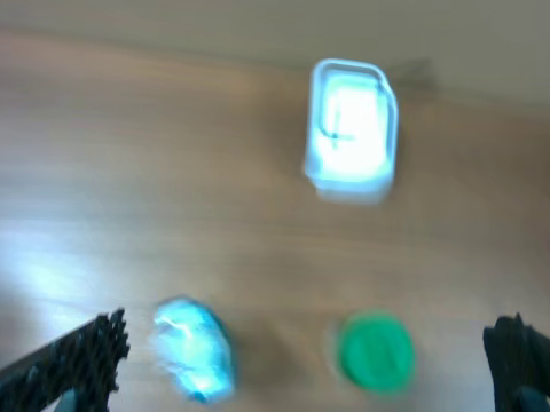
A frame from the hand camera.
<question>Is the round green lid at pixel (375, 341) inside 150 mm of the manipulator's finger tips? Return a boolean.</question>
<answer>false</answer>
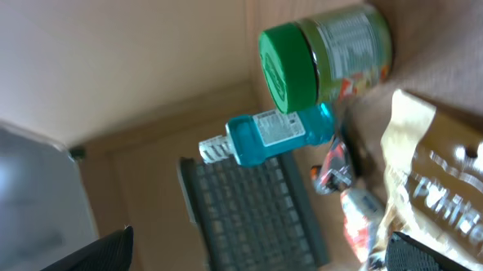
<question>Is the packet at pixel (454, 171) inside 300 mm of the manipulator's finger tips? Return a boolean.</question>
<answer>true</answer>
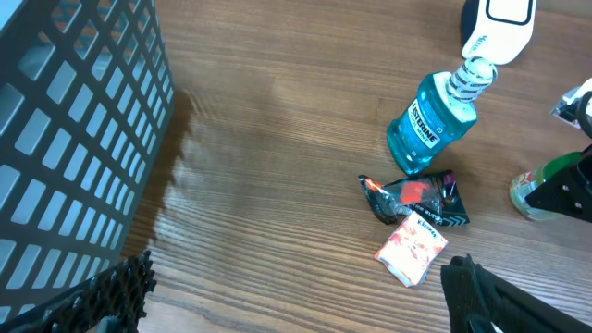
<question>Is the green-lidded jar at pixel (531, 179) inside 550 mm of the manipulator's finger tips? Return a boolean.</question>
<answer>true</answer>
